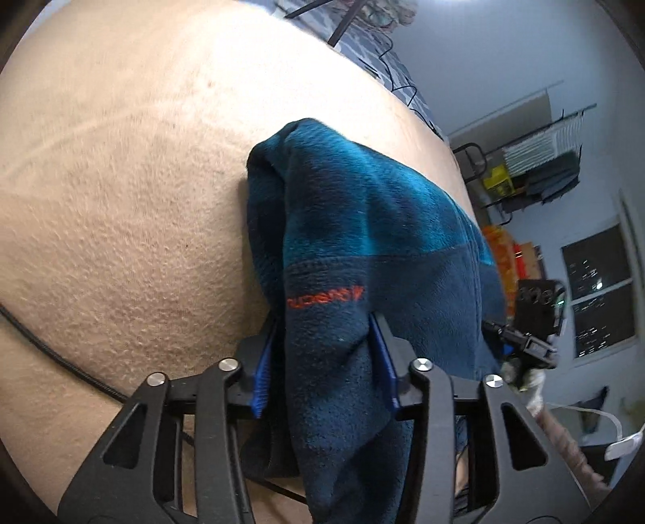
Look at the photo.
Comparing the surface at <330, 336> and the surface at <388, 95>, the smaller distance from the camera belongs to the surface at <330, 336>.
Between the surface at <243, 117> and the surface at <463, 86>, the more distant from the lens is the surface at <463, 86>.
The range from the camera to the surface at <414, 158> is 407 millimetres.
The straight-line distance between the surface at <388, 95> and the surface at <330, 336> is 549 millimetres.
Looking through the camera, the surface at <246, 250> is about 142 millimetres away.
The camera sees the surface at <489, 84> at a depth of 1404 millimetres.
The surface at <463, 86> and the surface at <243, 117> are 2313 millimetres apart.
